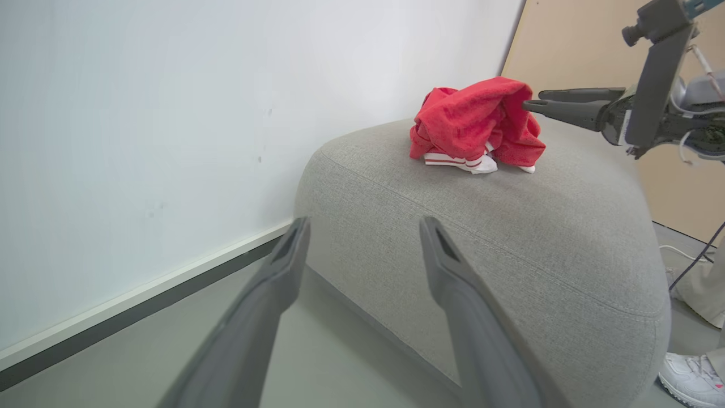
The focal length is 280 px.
Q1. When you look at this photo, can you tell me which of the two, the pale wall located at (142, 113) or the dark skirting strip located at (142, 309), is positioned farther away from the camera that took it?
A1. the dark skirting strip

Q2. The pale wall located at (142, 113) from the dark skirting strip located at (142, 309), distance, in millimeters?
A2. 339 millimetres

Q3. For this image, determine the depth of point (260, 103). Use millimeters.
A3. 484 millimetres

Q4. What's the distance from my viewpoint to point (436, 76), in millimeters?
A4. 912 millimetres

Q5. In this picture, how far from the camera is point (574, 156), in millimeters?
A5. 503 millimetres

Q6. Estimate how far from the lens point (89, 25) is. Use millimeters.
A6. 279 millimetres

Q7. please estimate depth for point (473, 47)
Use millimeters.
A7. 1028 millimetres

